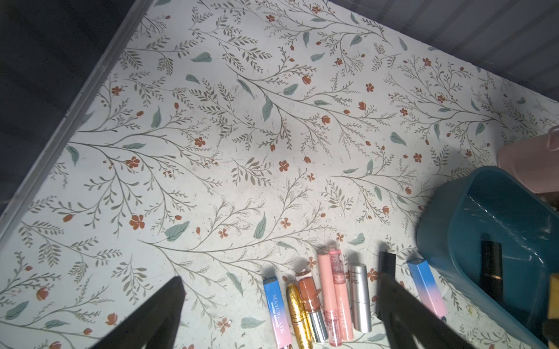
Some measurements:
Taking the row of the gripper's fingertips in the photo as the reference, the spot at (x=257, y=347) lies below it.
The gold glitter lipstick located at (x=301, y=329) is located 0.197 metres from the end effector's fingertips.
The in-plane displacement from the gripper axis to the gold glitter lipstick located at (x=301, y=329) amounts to 0.028 metres to the right and 0.181 metres down.
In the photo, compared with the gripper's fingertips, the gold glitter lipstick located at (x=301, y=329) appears lower.
